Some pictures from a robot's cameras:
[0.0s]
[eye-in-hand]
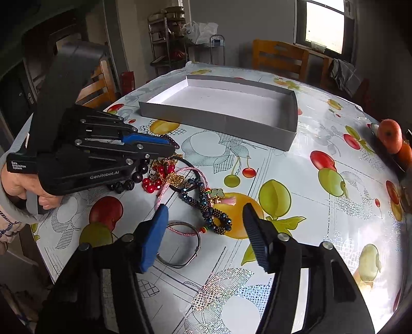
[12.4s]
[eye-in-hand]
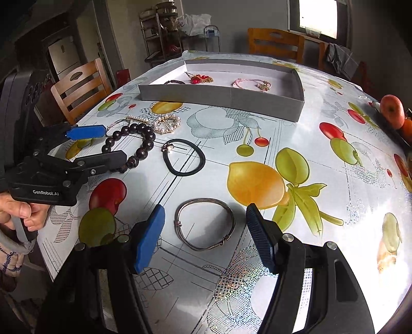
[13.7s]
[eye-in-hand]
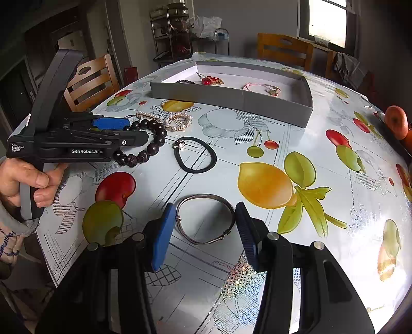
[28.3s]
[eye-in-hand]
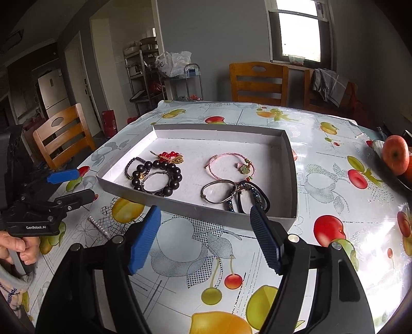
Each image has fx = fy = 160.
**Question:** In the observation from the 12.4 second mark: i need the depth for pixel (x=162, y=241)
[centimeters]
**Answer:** 11.6

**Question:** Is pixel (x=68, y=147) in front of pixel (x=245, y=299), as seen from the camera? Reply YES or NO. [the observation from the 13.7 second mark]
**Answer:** NO.

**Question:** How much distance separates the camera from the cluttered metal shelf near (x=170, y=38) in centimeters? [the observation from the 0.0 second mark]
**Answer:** 177.6

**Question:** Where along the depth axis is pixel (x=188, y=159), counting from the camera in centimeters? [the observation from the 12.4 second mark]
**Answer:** 17.1

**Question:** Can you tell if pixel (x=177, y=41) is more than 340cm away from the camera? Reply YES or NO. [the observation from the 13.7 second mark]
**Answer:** NO.

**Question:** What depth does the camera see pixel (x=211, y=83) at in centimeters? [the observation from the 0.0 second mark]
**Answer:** 37.8

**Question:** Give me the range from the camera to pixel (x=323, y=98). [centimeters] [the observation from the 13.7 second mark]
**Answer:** 27.8

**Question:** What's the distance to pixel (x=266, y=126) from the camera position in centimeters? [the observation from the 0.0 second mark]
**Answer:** 20.0

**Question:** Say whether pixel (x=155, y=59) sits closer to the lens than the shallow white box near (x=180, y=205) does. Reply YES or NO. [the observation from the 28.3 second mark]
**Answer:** NO.

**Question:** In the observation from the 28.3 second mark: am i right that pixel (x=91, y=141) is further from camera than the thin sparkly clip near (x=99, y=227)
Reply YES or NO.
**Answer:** YES.

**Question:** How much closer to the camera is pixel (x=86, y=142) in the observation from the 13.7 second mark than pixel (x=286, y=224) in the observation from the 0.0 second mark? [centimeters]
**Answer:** 3.0

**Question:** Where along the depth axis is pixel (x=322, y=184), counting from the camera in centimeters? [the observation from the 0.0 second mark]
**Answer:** 17.2

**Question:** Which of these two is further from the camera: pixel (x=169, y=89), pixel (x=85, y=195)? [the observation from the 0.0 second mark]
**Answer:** pixel (x=169, y=89)

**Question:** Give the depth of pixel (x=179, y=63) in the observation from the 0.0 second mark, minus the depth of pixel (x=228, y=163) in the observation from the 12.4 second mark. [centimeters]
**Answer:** 201.7

